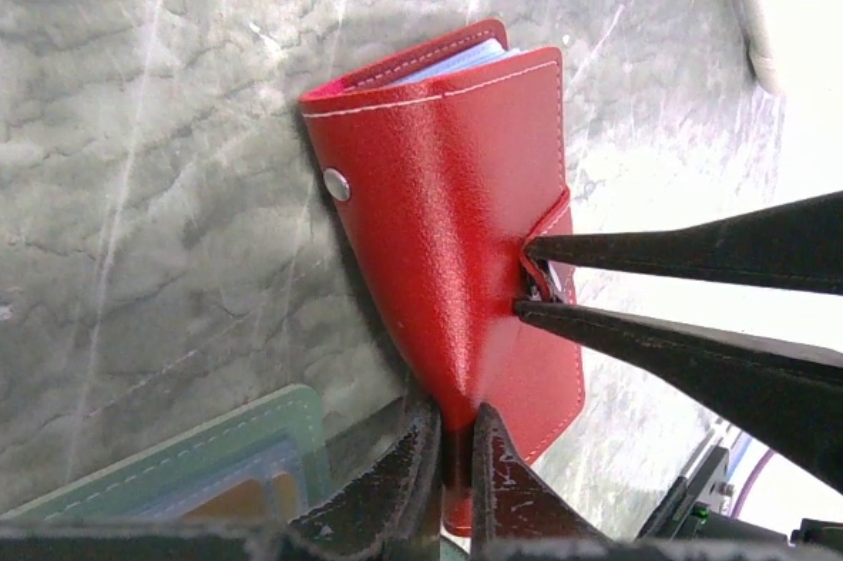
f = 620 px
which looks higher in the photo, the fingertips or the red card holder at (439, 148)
The red card holder at (439, 148).
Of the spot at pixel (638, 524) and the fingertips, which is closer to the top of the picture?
The fingertips.
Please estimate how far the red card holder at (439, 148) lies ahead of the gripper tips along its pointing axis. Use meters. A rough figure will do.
0.02 m.
